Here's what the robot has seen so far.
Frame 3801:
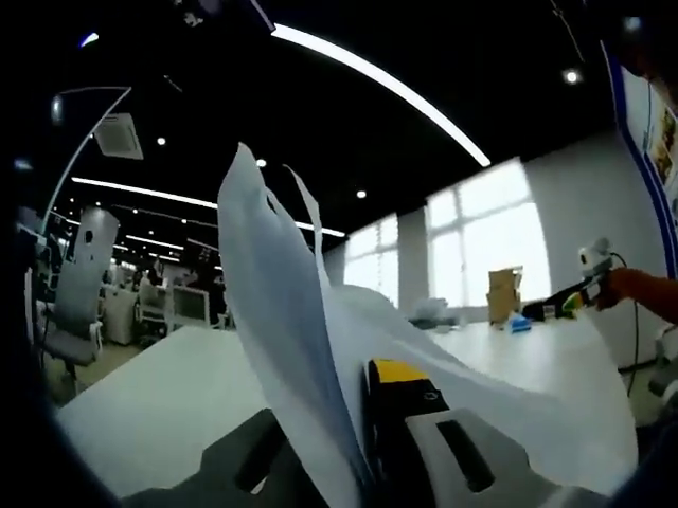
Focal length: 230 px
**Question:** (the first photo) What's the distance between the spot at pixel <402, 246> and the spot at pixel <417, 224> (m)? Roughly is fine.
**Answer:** About 0.5 meters apart.

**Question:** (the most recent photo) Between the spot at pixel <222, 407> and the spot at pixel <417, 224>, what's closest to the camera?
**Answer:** The spot at pixel <222, 407> is closest.

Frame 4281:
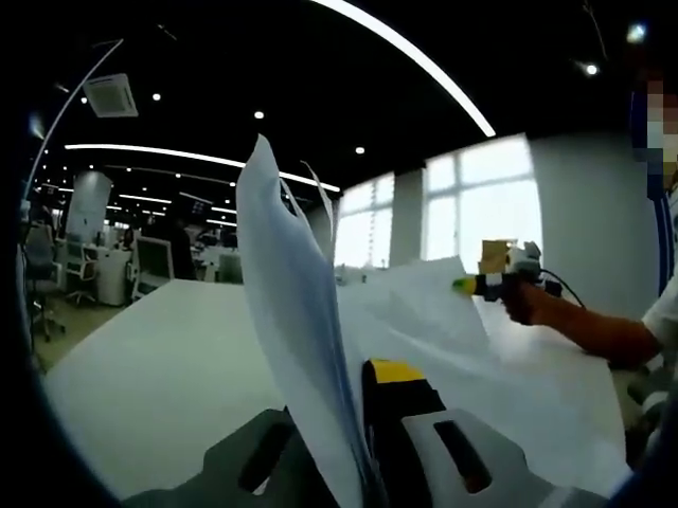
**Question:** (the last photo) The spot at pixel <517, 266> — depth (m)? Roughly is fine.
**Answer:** Its depth is about 0.4 meters.

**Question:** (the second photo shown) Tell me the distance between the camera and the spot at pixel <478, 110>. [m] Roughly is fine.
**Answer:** I'd estimate 1.7 meters.

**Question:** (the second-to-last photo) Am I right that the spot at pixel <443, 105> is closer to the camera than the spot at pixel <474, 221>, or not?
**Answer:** Yes.

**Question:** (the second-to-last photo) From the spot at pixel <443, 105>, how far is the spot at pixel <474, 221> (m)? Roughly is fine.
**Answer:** It comes to 1.6 meters.

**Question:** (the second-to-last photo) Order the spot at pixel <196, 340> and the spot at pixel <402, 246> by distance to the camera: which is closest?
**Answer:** That would be the spot at pixel <196, 340>.

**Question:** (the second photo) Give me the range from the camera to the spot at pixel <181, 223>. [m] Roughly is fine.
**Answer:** The camera is 1.3 meters from the spot at pixel <181, 223>.

